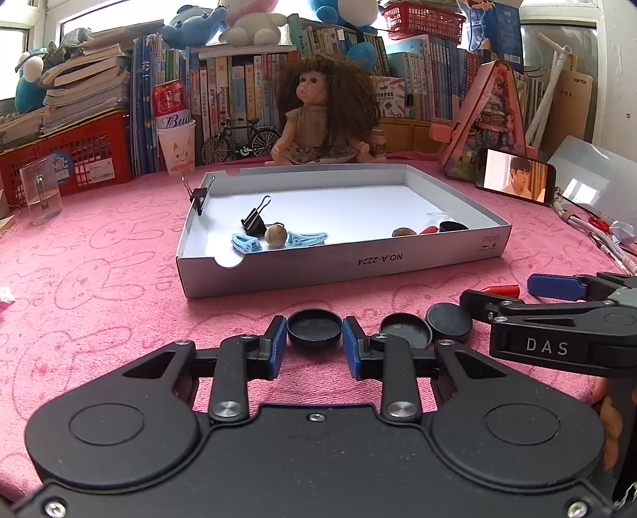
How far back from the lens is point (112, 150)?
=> 46 centimeters from the camera.
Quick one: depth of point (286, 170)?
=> 40 centimeters, roughly.
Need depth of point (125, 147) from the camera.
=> 48 centimeters or so.
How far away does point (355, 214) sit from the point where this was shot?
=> It's roughly 34 centimeters from the lens.
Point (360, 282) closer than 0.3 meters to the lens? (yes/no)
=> Yes.
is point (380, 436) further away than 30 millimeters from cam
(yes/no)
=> Yes.
